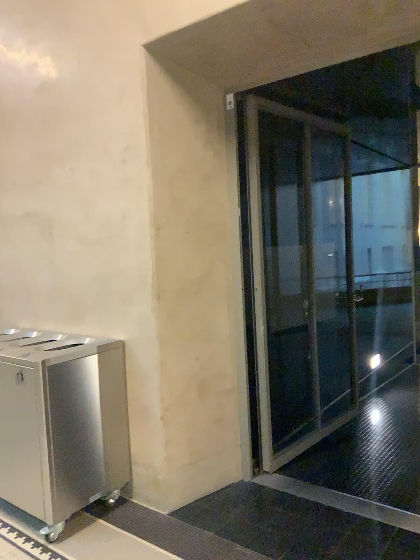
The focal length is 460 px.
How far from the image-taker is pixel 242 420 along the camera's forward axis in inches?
120

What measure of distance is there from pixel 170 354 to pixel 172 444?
538 millimetres

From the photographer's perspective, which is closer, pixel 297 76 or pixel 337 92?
pixel 297 76

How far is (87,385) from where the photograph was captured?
2639mm

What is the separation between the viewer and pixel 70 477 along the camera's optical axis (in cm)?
254

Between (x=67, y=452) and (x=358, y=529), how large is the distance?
1.62m

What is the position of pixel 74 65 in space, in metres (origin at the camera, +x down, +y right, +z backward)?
(-1.32, -0.85, -2.93)

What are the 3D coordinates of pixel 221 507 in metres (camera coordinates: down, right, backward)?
(1.38, 0.07, -2.74)

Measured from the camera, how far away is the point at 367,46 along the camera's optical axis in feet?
7.75

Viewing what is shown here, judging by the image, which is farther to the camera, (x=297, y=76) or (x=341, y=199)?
(x=341, y=199)

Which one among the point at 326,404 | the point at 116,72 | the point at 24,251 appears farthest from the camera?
the point at 326,404

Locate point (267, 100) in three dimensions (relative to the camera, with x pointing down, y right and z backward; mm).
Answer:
(-1169, 390, -3133)

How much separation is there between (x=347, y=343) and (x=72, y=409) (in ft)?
8.31

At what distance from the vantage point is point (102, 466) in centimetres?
284

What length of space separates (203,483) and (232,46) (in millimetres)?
2571

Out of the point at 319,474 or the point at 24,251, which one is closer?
the point at 319,474

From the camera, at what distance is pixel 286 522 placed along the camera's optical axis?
257cm

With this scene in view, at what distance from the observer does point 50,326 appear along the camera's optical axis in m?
3.29

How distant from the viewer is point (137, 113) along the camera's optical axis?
262cm

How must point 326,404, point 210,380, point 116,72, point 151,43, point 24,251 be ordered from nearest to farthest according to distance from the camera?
point 151,43, point 116,72, point 210,380, point 24,251, point 326,404

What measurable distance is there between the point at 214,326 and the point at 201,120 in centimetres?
129

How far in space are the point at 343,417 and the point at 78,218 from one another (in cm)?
273

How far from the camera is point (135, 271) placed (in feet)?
8.89
